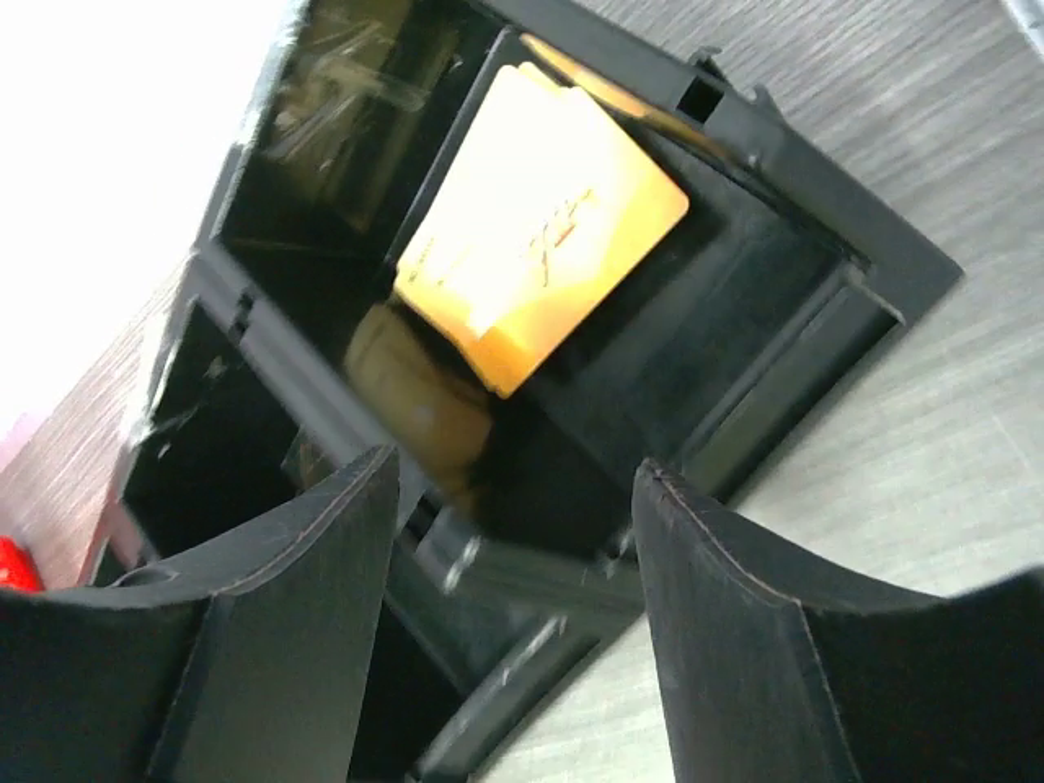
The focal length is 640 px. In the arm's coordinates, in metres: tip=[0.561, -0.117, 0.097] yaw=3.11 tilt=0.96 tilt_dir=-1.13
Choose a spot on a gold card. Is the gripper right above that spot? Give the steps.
Gold card: at (552, 204)
Going straight down, the gripper lands at: (642, 434)
Error right in the image: about -0.019 m
Error up in the image: about 0.072 m
Image right, in the arm's axes = (cos(yaw), sin(yaw)) = (cos(3.11), sin(3.11)) = (-1.000, 0.032)
Image up, in the arm's axes = (-sin(yaw), cos(yaw)) = (-0.032, -1.000)
Move = error right * image right + error up * image up = -0.019 * (-1.000, 0.032) + 0.072 * (-0.032, -1.000) = (0.017, -0.073) m
New position = tip + move = (0.561, -0.117) + (0.017, -0.073) = (0.578, -0.190) m
Distance to move = sqrt(0.017^2 + (-0.073)^2) = 0.075 m
Lined up (within 0.02 m)? 0.075 >= 0.02, so no
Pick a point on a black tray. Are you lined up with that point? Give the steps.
Black tray: at (788, 278)
Going straight down, the gripper lands at: (642, 434)
Error right in the image: about 0.045 m
Error up in the image: about 0.049 m
Image right, in the arm's axes = (cos(yaw), sin(yaw)) = (cos(3.11), sin(3.11)) = (-1.000, 0.032)
Image up, in the arm's axes = (-sin(yaw), cos(yaw)) = (-0.032, -1.000)
Move = error right * image right + error up * image up = 0.045 * (-1.000, 0.032) + 0.049 * (-0.032, -1.000) = (-0.047, -0.048) m
New position = tip + move = (0.561, -0.117) + (-0.047, -0.048) = (0.514, -0.165) m
Distance to move = sqrt((-0.047)^2 + (-0.048)^2) = 0.067 m
Lined up (within 0.02 m)? 0.067 >= 0.02, so no
